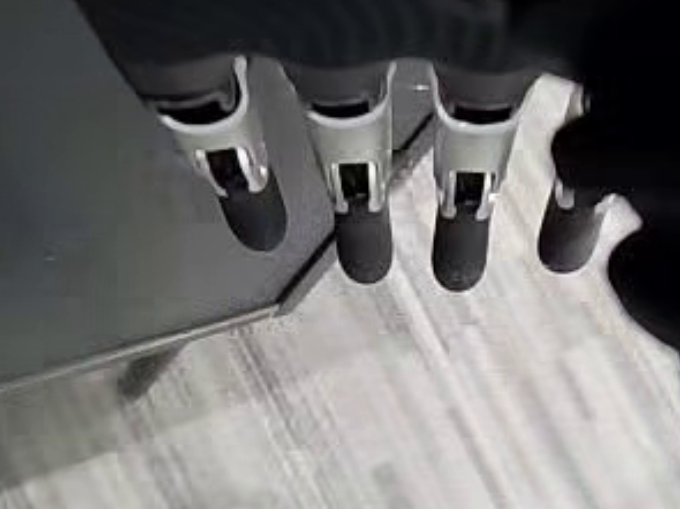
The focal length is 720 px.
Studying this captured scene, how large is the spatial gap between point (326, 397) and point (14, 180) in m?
0.522

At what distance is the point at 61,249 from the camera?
0.318m

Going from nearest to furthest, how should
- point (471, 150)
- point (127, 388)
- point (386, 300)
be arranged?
point (471, 150) < point (127, 388) < point (386, 300)

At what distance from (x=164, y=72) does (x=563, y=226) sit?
0.346 feet

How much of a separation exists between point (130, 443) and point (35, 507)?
9.0cm

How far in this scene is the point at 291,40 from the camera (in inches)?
3.29

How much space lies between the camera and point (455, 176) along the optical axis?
0.153 meters

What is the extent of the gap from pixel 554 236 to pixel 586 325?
2.613 ft

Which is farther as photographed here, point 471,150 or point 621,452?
point 621,452

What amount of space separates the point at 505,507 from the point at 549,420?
0.427ft

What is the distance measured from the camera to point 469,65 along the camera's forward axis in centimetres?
7.9

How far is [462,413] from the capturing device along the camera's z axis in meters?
0.799

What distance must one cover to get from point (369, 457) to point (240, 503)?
0.144 meters

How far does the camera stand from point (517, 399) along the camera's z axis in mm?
834

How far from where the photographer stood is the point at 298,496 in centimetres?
69.0

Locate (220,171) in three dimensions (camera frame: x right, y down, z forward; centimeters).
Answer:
(-2.3, -1.5, 14.8)

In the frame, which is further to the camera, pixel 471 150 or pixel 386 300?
pixel 386 300

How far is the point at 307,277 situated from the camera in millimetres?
535

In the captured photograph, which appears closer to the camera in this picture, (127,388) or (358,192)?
(358,192)

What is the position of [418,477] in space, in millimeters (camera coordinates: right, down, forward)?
(83, 240, 746)

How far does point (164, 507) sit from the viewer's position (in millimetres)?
642

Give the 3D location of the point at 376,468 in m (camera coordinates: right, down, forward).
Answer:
(0.037, 0.224, 0.732)

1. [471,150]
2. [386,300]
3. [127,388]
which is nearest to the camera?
[471,150]
